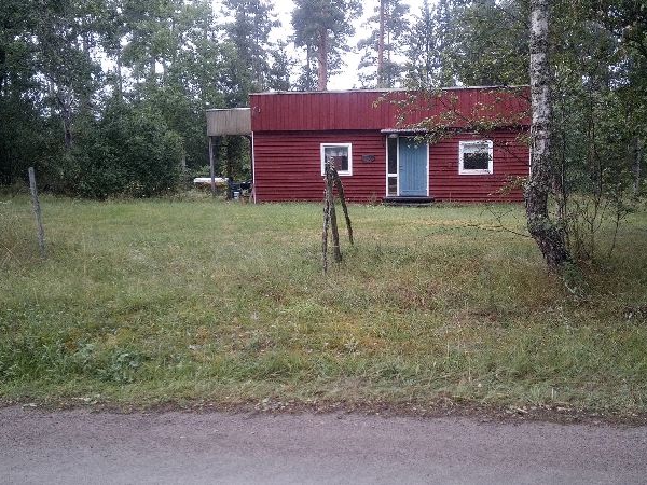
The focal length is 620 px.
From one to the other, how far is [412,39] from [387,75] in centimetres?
394

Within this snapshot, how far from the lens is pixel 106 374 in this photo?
18.3 ft

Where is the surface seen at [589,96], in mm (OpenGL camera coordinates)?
(3565, 1959, -8337)

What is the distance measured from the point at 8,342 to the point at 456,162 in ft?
56.5

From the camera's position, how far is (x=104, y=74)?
29481mm

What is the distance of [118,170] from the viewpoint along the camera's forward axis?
79.7 feet

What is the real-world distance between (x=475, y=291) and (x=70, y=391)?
4799 mm

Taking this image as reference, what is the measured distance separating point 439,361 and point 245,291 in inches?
121

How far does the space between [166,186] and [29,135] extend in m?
6.54

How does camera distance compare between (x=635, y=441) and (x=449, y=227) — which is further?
(x=449, y=227)

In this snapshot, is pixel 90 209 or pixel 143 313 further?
pixel 90 209

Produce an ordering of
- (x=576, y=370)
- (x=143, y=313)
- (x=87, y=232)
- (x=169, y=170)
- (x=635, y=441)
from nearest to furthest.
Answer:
(x=635, y=441) < (x=576, y=370) < (x=143, y=313) < (x=87, y=232) < (x=169, y=170)

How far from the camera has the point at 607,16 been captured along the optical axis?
28.0 ft

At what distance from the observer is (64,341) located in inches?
249

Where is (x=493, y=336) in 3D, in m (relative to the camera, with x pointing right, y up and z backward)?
(1.74, -0.97, -6.37)

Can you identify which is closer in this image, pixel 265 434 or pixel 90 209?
pixel 265 434

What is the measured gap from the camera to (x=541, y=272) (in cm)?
838

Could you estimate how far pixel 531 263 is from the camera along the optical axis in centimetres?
904

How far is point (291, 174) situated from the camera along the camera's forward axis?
2321 cm

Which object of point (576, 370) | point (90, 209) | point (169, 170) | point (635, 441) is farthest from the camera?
point (169, 170)

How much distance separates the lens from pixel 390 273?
8.74 metres

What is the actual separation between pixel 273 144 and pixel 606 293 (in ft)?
55.3

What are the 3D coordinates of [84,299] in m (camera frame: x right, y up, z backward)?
(-2.82, -0.67, -7.40)
